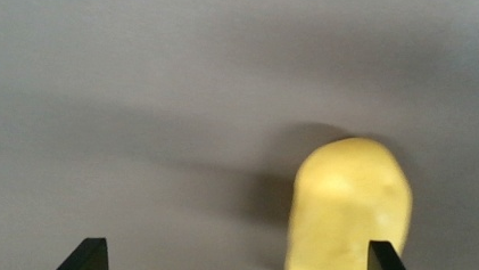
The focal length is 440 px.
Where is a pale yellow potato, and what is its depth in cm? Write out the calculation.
Pixel: (352, 196)
Edges: (289, 223), (404, 239)
Span in the image = √((404 − 289)² + (239 − 223)²) = 116 px
Real span ≈ 5.3 cm
Depth = focal length × real span ÷ span in the image = 440 × 5.3 ÷ 116 = 20.1 cm
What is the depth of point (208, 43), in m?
0.212
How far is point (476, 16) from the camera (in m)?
0.205
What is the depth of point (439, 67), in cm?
21.1
